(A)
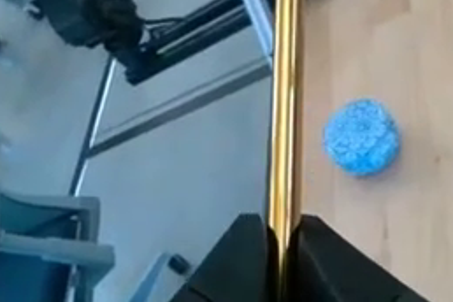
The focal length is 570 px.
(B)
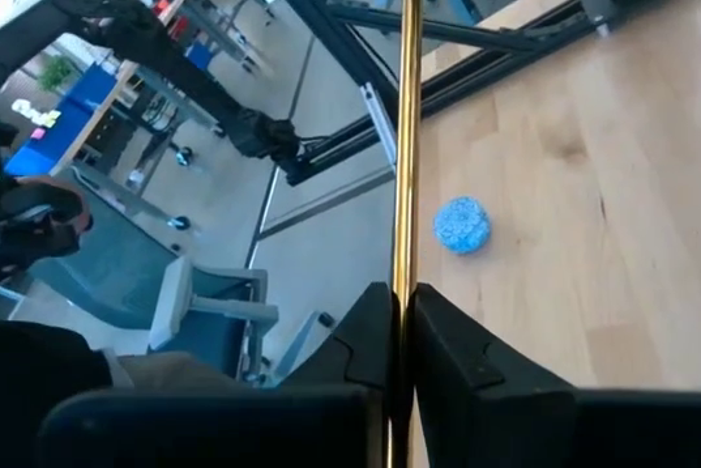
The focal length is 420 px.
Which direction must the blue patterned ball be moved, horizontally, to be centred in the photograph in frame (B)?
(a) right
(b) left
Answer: (b) left
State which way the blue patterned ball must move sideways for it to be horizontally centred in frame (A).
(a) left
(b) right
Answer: (a) left
